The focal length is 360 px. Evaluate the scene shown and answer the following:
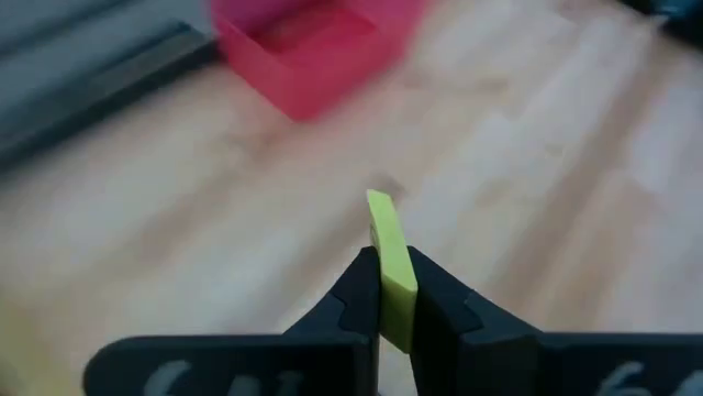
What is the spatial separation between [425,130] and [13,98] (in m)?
0.344

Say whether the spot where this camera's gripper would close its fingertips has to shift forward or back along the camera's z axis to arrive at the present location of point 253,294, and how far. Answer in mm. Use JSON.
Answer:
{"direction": "forward", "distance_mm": 140}

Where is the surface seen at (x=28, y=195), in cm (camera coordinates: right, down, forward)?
(-24.1, -0.5, 25.9)

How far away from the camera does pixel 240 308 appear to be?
0.801 ft

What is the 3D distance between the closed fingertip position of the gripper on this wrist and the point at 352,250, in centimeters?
16.7

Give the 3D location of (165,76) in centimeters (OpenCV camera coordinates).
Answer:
(-17.1, -11.2, 31.7)

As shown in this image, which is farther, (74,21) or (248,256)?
(74,21)

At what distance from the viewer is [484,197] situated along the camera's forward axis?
1.035 ft

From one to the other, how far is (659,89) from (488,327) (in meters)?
0.520

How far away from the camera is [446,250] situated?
0.938 feet

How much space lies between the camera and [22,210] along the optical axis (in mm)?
253

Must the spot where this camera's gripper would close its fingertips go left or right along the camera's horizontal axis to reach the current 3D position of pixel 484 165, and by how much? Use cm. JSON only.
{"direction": "right", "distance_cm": 11.1}

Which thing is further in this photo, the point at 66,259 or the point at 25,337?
the point at 66,259

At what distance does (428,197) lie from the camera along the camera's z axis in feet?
1.008

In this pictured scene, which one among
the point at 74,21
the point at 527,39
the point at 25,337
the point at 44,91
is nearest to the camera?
the point at 25,337

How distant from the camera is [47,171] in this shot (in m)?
0.270

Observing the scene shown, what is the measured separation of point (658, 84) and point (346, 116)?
38.9cm

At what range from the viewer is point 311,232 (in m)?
0.277

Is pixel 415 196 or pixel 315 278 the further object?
pixel 415 196

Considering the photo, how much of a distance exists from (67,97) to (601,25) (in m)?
0.605

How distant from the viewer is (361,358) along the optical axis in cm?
3.7

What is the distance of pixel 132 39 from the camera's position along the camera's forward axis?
0.334m

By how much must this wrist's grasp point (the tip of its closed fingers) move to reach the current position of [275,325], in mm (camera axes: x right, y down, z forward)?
(-65, 65, 133)

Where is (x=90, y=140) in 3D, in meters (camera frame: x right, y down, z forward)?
(-0.216, -0.050, 0.287)

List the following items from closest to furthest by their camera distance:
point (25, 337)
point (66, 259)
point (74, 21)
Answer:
point (25, 337) → point (66, 259) → point (74, 21)

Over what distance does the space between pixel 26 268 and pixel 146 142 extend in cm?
12.0

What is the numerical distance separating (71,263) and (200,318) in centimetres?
9.7
